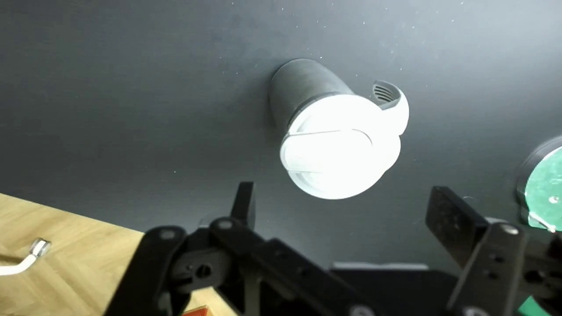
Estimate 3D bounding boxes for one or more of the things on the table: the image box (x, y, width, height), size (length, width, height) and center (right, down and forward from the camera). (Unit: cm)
1. gray travel mug: [269, 59, 140, 140], [10.9, 8.6, 24.4], [4.6, -5.4, 35.7] cm

